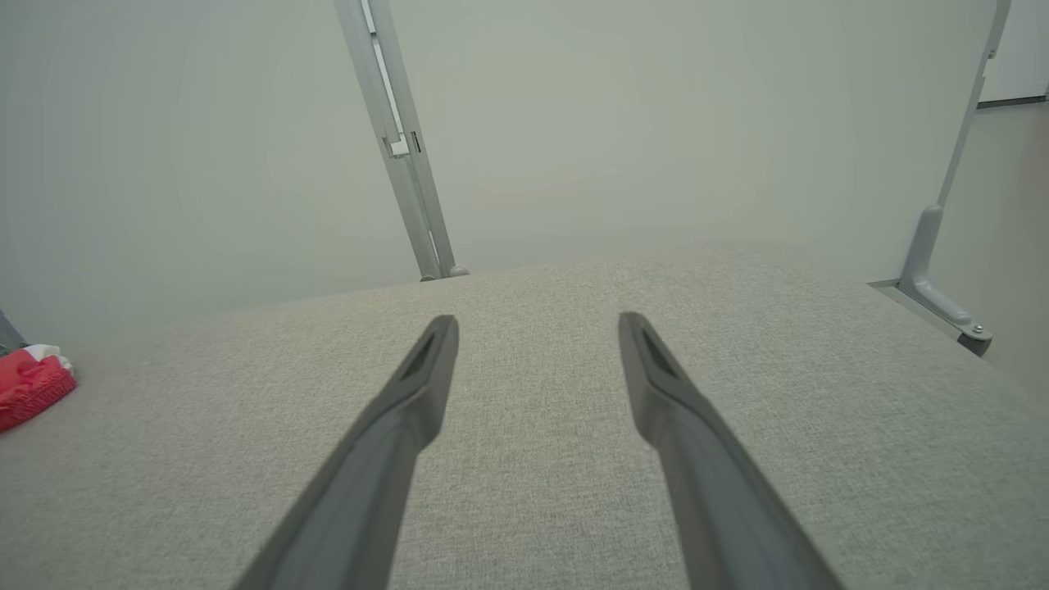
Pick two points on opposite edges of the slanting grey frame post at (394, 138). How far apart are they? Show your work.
Physical span ~ 7.8 cm
Edges: (378, 144), (421, 131)
Span in the image = sqrt((421 - 378)**2 + (144 - 131)**2) = 45 px
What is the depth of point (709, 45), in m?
0.630
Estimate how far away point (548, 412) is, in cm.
26.9
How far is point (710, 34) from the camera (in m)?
0.622
